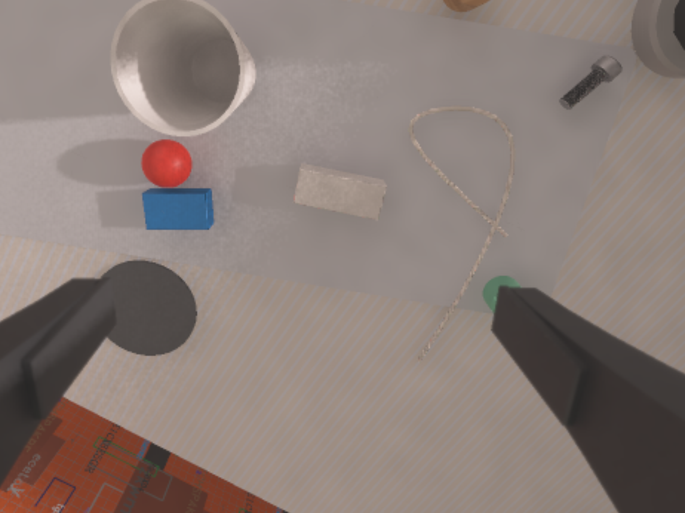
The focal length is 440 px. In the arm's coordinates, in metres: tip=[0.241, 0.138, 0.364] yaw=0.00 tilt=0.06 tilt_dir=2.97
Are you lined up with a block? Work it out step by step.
Block: at (340, 192)
Spot straight below the gripper: (322, 148)
Offset right in the picture ≈ 0.016 m
Offset up in the picture ≈ -0.031 m
Picture right, in the arm's axes = (cos(yaw), sin(yaw)) = (cos(0.00), sin(0.00)) = (1.000, 0.000)
Picture up, in the arm's axes = (-sin(yaw), cos(yaw)) = (0.000, 1.000)
Move = offset right × picture right + offset up × picture up = 0.016 × (1.000, 0.000) + (-0.031) × (0.000, 1.000) = (0.016, -0.031) m
New position = tip + move = (0.241, 0.138) + (0.016, -0.031) = (0.257, 0.107) m
Distance to move = √(0.016² + (-0.031)²) = 0.035 m
Lined up (within 0.02 m)? 0.035 ≥ 0.02, so no
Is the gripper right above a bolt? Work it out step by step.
Bolt: at (592, 80)
Spot straight below the gripper: (322, 148)
Offset right in the picture ≈ 0.204 m
Offset up in the picture ≈ 0.060 m
Picture right, in the arm's axes = (cos(yaw), sin(yaw)) = (cos(0.00), sin(0.00)) = (1.000, 0.000)
Picture up, in the arm's axes = (-sin(yaw), cos(yaw)) = (0.000, 1.000)
Move = offset right × picture right + offset up × picture up = 0.204 × (1.000, 0.000) + 0.060 × (0.000, 1.000) = (0.204, 0.060) m
New position = tip + move = (0.241, 0.138) + (0.204, 0.060) = (0.445, 0.198) m
Distance to move = √(0.204² + 0.060²) = 0.213 m
Lined up (within 0.02 m)? 0.213 ≥ 0.02, so no
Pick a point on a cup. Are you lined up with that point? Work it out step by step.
Cup: at (180, 64)
Spot straight below the gripper: (322, 148)
Offset right in the picture ≈ -0.110 m
Offset up in the picture ≈ 0.063 m
Picture right, in the arm's axes = (cos(yaw), sin(yaw)) = (cos(0.00), sin(0.00)) = (1.000, 0.000)
Picture up, in the arm's axes = (-sin(yaw), cos(yaw)) = (0.000, 1.000)
Move = offset right × picture right + offset up × picture up = -0.110 × (1.000, 0.000) + 0.063 × (0.000, 1.000) = (-0.110, 0.063) m
New position = tip + move = (0.241, 0.138) + (-0.110, 0.063) = (0.131, 0.201) m
Distance to move = √((-0.110)² + 0.063²) = 0.127 m
Lined up (within 0.02 m)? 0.127 ≥ 0.02, so no
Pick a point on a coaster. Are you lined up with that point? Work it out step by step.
Coaster: at (150, 309)
Spot straight below the gripper: (322, 148)
Offset right in the picture ≈ -0.160 m
Offset up in the picture ≈ -0.161 m
Picture right, in the arm's axes = (cos(yaw), sin(yaw)) = (cos(0.00), sin(0.00)) = (1.000, 0.000)
Picture up, in the arm's axes = (-sin(yaw), cos(yaw)) = (0.000, 1.000)
Move = offset right × picture right + offset up × picture up = -0.160 × (1.000, 0.000) + (-0.161) × (0.000, 1.000) = (-0.160, -0.161) m
New position = tip + move = (0.241, 0.138) + (-0.160, -0.161) = (0.081, -0.023) m
Distance to move = √((-0.160)² + (-0.161)²) = 0.227 m
Lined up (within 0.02 m)? 0.227 ≥ 0.02, so no
